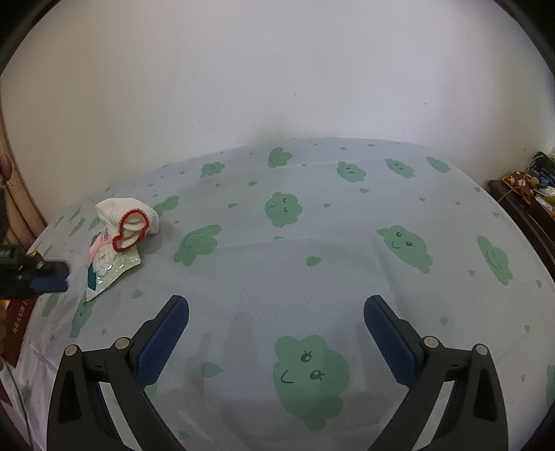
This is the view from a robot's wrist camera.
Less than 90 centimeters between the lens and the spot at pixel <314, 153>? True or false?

true

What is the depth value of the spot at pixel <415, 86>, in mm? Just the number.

292

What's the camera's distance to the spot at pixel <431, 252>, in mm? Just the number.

161

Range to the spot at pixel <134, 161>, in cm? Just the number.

42.4

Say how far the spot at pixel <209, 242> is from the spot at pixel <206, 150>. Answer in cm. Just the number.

29.2

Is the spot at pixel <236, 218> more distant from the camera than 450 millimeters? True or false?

false

